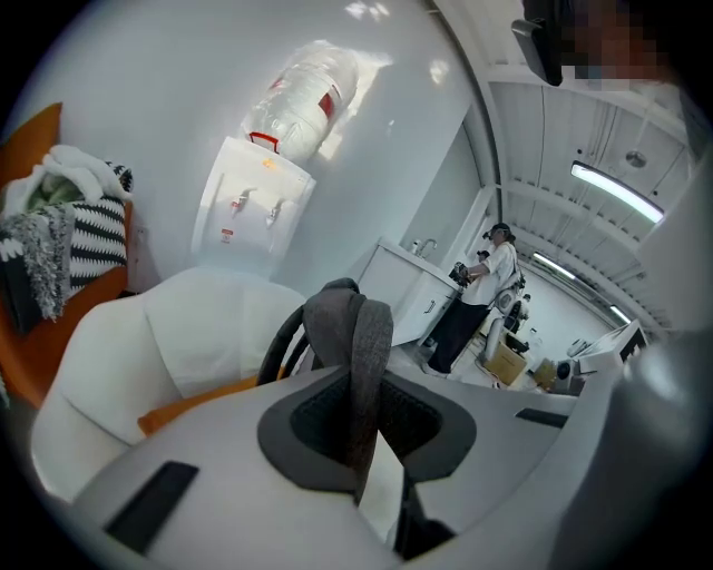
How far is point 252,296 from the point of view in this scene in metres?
0.40

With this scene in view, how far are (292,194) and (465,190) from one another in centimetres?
253.4

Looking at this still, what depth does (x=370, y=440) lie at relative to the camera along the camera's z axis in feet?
0.26

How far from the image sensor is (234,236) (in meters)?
0.45

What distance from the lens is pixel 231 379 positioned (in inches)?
12.87

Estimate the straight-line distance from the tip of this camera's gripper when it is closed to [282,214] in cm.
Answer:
53.7

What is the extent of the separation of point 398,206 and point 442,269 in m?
1.90

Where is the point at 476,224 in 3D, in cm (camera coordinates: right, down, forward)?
(201.5, -101.3, 244.4)

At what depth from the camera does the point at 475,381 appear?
158.5 centimetres

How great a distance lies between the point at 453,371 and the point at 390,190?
1900 millimetres

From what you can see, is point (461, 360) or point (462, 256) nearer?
point (461, 360)

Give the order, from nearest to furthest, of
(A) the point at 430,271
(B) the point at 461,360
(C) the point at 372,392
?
(C) the point at 372,392, (A) the point at 430,271, (B) the point at 461,360

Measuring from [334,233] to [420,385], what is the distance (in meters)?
1.00

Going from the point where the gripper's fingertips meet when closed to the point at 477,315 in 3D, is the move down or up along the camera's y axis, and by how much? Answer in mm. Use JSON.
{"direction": "down", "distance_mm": 224}

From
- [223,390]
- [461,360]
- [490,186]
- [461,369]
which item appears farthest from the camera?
[490,186]

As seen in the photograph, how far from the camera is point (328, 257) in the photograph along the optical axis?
3.456ft

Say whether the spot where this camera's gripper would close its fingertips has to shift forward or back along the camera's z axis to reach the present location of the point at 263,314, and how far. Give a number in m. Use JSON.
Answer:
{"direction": "forward", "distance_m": 0.296}

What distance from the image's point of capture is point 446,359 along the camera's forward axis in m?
1.27

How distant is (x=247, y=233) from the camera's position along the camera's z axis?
0.47 meters

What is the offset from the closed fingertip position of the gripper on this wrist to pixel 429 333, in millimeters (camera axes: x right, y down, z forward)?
(796, 511, 1664)

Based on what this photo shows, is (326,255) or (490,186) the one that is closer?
(326,255)

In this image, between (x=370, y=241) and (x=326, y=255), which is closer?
(x=326, y=255)

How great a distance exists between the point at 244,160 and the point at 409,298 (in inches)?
40.50

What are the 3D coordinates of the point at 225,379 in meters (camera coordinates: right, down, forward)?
(-0.322, 0.233, 0.314)

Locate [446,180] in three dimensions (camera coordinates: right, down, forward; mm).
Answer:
(994, -1161, 1602)

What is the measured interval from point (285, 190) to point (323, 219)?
0.45 meters

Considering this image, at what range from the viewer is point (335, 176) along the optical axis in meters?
0.81
